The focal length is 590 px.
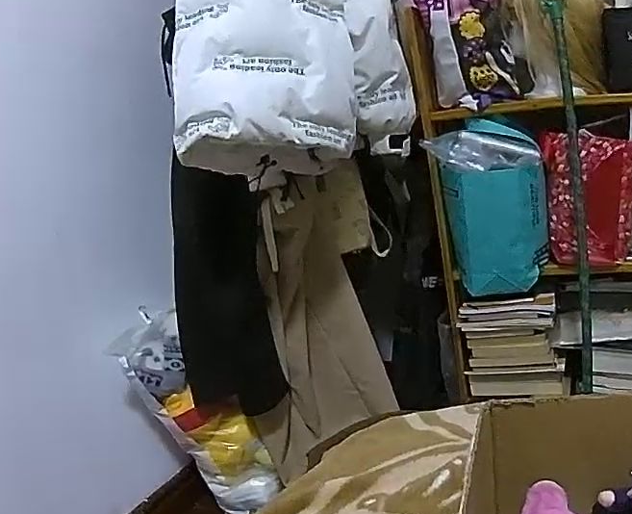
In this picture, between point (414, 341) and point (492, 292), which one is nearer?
point (492, 292)

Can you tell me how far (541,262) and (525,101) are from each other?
0.311 metres

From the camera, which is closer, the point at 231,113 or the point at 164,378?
the point at 231,113

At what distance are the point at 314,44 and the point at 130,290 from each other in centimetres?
65.2

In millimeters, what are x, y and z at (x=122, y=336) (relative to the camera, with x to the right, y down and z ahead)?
(-396, 148, 1160)

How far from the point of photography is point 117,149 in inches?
48.62

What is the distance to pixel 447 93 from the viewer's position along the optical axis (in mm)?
1102

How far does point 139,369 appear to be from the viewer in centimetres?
109.6

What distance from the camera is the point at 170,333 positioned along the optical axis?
3.828 feet

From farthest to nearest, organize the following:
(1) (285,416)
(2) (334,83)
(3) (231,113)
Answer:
1. (1) (285,416)
2. (2) (334,83)
3. (3) (231,113)

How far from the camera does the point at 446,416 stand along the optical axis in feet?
2.092

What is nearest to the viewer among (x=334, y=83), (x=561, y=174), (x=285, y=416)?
(x=334, y=83)

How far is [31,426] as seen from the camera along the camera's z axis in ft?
3.285

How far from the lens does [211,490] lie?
120.7 centimetres

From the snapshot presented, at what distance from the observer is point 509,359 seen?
3.721 feet

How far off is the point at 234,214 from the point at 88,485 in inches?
24.23

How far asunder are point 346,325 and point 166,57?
0.662 meters

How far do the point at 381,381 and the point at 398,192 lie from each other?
42.3 cm

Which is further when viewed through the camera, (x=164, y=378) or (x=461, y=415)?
(x=164, y=378)

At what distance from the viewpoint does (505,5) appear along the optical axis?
1077 millimetres

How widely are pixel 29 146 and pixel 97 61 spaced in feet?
0.864

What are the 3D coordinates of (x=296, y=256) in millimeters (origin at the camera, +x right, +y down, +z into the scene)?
(-36, -1, 1127)

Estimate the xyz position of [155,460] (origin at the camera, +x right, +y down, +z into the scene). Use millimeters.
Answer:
(-369, 436, 1238)
